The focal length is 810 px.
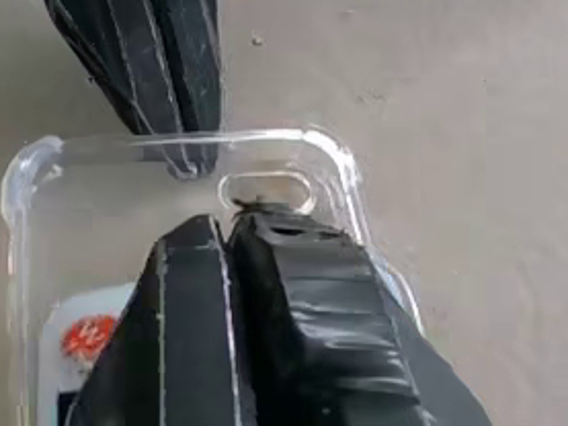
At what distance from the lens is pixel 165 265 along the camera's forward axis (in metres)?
0.076

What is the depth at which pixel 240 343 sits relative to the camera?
7.1 centimetres

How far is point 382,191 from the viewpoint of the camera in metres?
0.148

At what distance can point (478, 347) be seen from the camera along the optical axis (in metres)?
0.135

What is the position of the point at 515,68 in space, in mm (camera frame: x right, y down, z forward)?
(44, -28, 163)

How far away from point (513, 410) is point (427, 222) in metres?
0.034

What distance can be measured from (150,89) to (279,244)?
0.066 meters

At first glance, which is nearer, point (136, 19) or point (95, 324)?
point (95, 324)

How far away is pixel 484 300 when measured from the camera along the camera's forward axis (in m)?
0.139

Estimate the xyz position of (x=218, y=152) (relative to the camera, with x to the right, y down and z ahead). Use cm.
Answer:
(-1.2, -1.1, 14.5)

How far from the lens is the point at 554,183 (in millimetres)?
150

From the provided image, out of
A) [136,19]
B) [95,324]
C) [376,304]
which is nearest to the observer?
[376,304]

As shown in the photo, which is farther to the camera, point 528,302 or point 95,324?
point 528,302

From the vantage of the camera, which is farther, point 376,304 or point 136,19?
point 136,19

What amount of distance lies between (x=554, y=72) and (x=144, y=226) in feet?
0.274

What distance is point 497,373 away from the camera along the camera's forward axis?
0.132 m

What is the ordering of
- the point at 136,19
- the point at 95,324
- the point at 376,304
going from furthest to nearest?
the point at 136,19, the point at 95,324, the point at 376,304

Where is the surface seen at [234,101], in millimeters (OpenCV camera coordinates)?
(-10, -21, 153)

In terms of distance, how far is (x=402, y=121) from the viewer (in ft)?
0.510

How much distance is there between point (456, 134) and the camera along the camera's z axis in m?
0.155

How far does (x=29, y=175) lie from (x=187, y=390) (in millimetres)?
91

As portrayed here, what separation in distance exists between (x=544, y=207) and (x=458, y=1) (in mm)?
49
